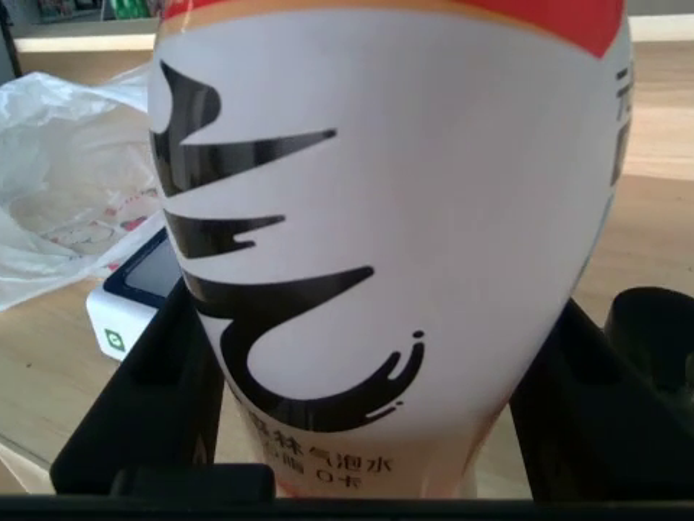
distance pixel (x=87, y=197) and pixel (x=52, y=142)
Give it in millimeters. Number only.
80

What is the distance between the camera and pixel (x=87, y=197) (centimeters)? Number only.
60.8

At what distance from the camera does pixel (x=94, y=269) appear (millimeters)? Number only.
444

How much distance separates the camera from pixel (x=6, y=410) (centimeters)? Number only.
33.9

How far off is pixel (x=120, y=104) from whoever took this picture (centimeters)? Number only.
52.1

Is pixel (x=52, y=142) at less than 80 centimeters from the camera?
Yes.

